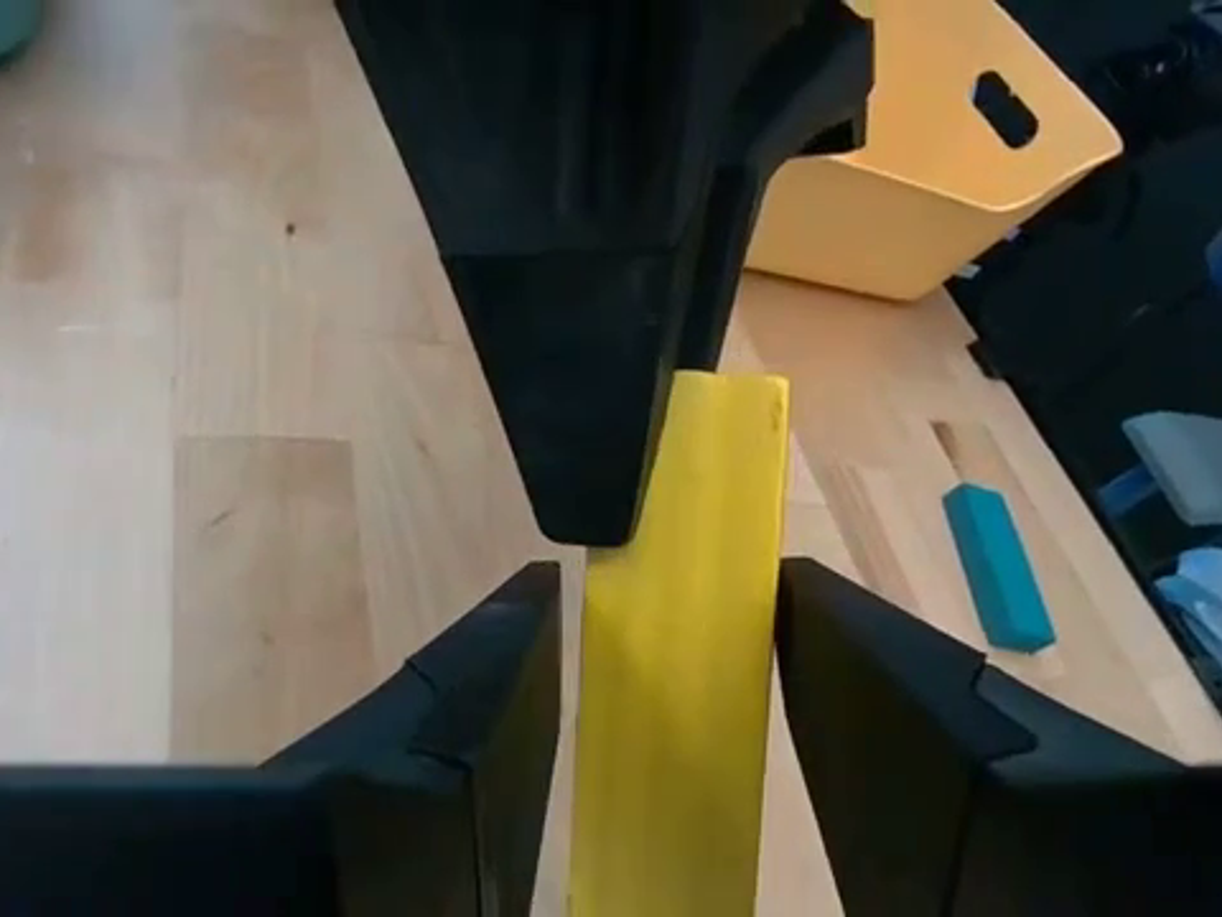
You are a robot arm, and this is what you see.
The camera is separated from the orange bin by 384 mm.
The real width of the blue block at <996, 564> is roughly 27 mm.
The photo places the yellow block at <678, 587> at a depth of 101 mm.
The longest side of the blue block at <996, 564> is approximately 75 mm.
